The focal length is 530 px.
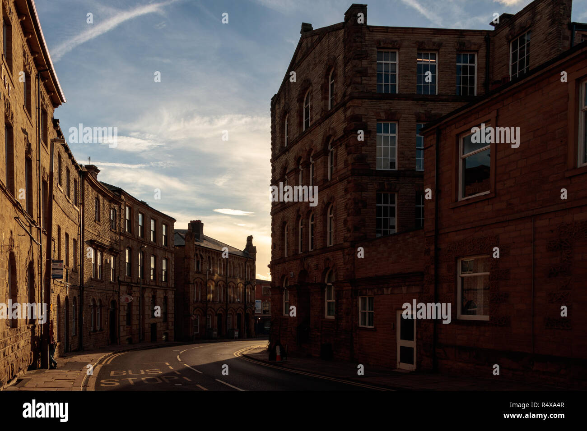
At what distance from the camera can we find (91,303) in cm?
3403

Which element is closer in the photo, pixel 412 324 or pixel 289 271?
pixel 412 324

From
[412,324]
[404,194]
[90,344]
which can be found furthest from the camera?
[90,344]

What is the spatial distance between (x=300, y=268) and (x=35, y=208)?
53.6ft

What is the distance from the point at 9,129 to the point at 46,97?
22.9 feet

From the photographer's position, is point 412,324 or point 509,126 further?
point 412,324

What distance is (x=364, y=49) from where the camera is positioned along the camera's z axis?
26047 millimetres

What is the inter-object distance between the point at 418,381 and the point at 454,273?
11.9 ft

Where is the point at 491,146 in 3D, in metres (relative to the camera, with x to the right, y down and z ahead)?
(5.87, -2.04, 15.71)

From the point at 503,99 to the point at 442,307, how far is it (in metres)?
6.85

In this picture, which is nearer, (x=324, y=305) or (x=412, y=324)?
(x=412, y=324)

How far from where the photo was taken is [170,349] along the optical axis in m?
36.4

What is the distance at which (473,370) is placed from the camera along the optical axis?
15820 millimetres

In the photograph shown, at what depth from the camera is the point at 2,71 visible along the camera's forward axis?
46.4ft

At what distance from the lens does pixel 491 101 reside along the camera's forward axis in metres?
15.8

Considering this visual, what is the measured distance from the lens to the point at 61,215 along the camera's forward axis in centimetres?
2589

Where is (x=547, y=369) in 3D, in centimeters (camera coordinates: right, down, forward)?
(630, 383, 1313)

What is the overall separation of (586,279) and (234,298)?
196 feet

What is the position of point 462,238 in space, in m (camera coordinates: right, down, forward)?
(5.32, 0.73, 16.73)

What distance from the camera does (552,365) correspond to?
1302 cm

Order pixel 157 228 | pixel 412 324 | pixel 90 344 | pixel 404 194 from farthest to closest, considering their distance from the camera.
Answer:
pixel 157 228, pixel 90 344, pixel 404 194, pixel 412 324

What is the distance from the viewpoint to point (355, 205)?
83.0 feet
